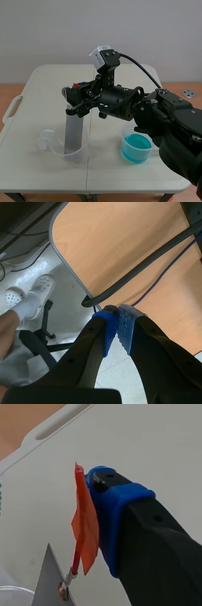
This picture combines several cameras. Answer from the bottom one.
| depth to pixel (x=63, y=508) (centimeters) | 32.3 |
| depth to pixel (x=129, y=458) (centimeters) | 33.9 |
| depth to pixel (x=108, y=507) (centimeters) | 9.3 |
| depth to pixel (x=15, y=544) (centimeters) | 31.1 |
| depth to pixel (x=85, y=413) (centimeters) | 38.8 |
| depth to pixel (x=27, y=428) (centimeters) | 74.0 |
